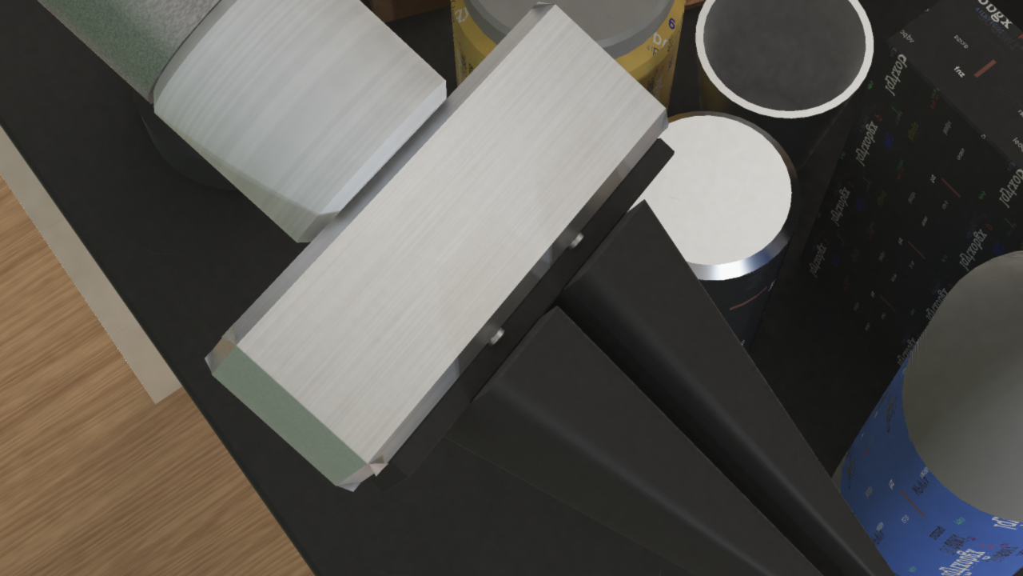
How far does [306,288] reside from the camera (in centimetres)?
37.0

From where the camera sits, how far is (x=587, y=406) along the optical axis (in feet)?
1.244

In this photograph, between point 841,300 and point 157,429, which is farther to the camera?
point 157,429

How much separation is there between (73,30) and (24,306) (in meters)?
1.343

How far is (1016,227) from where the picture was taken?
0.538 m

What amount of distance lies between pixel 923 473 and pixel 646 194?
0.449 feet

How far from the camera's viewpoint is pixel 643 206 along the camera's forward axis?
0.399 m

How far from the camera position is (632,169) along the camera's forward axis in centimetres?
41.8

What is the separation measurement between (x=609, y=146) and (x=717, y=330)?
0.053 metres

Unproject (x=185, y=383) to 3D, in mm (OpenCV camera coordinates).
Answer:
(-135, 40, 685)

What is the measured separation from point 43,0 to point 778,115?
330 mm

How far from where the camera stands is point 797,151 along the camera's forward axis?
67.9cm

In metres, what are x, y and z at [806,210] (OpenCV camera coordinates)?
(0.127, -0.034, 0.711)

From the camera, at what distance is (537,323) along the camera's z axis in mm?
391

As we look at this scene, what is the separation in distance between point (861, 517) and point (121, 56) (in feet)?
1.099

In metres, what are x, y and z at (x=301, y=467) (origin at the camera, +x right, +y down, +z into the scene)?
(-0.085, 0.073, 0.670)

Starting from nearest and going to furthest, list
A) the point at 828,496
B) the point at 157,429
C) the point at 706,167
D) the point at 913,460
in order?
the point at 828,496 → the point at 913,460 → the point at 706,167 → the point at 157,429

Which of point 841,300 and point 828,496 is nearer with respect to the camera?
point 828,496

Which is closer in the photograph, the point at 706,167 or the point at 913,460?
the point at 913,460

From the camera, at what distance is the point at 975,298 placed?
477 millimetres

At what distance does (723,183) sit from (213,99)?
251mm

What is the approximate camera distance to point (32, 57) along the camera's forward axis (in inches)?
29.23

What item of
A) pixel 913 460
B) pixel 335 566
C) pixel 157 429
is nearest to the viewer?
pixel 913 460
